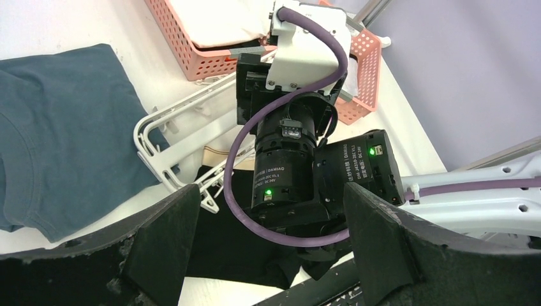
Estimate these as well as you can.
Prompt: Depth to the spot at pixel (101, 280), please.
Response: 2.5 inches

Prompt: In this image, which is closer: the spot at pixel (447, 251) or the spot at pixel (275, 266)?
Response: The spot at pixel (447, 251)

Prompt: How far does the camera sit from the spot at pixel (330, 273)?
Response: 18.9 inches

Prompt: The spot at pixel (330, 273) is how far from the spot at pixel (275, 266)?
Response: 4.9 inches

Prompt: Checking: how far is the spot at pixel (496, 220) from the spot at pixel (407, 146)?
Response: 21.4 inches

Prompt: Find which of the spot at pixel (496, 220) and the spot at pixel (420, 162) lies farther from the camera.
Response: The spot at pixel (420, 162)

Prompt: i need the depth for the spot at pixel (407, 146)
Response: 29.0 inches

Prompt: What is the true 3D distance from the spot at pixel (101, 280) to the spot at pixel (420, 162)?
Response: 31.3 inches

